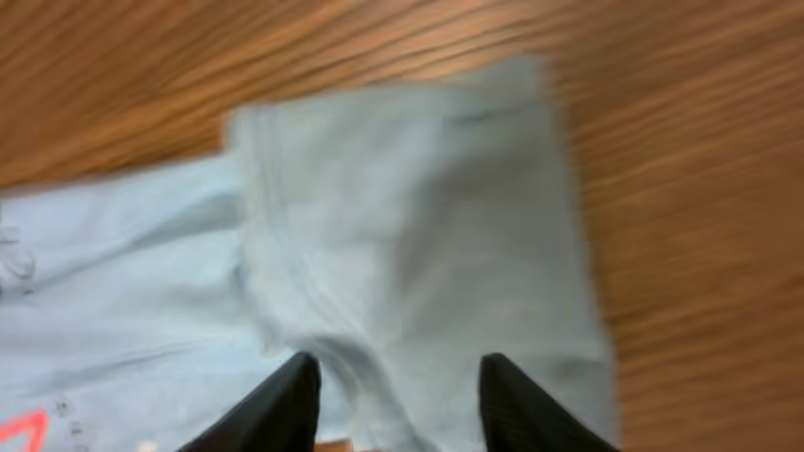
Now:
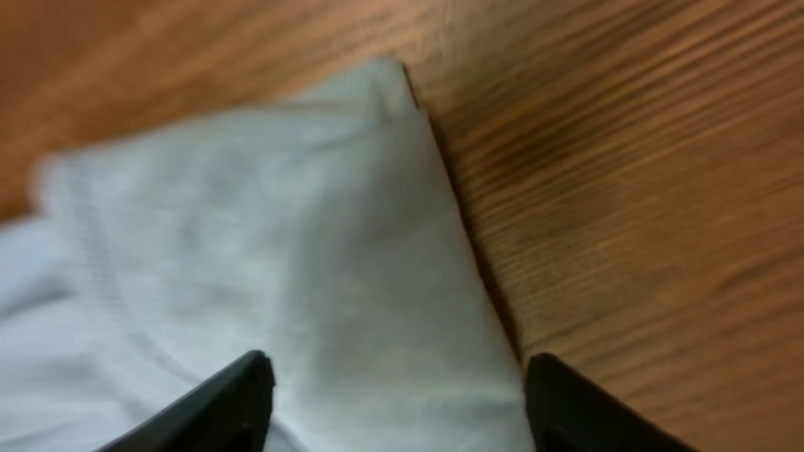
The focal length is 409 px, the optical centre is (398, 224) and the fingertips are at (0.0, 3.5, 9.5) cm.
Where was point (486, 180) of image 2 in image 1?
[582, 170]
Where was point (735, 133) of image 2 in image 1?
out of view
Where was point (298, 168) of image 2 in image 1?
[445, 136]
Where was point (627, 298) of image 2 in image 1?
[701, 286]
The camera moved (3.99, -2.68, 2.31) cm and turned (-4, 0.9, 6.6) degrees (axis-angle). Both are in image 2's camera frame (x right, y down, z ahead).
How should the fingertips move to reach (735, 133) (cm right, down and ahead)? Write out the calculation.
In image 1: out of view, so can't triangulate
Estimated depth: about 12.5 cm
Right of the camera: about 10.5 cm
Down from the camera: about -2.8 cm
Offset = (right, down, depth) - fingertips = (10.5, -2.8, 12.5) - (0.0, 3.5, 9.5) = (10.5, -6.3, 3.0) cm
Between the fingers? no
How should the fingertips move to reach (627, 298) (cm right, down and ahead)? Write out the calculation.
In image 1: (701, 286)
Lens distortion: small
Corrected for the turn = (701, 286) rotated by (4, -0.9, -6.6) degrees = (693, 222)
Parallax in y = 222 - 298 = -76 px
Pixels from centre = 222 - 224 = -2 px
Depth = (focal length * move down - pixels from centre * move ahead) / parallax = (409 * (-2.68) - (-2) * 2.31) / (-76) = (-1096.12 - (-4.62)) / (-76) = -1091.5 / (-76) = 14.4 cm
Right of the camera = (x - centre x) * depth / focal length = (627 - 398) * 14.4 / 409 = 8.1 cm
Down from the camera = (y - centre y) * depth / focal length = (298 - 224) * 14.4 / 409 = 2.6 cm
Offset = (right, down, depth) - fingertips = (8.1, 2.6, 14.4) - (0.0, 3.5, 9.5) = (8.1, -0.9, 4.9) cm
Between the fingers? no
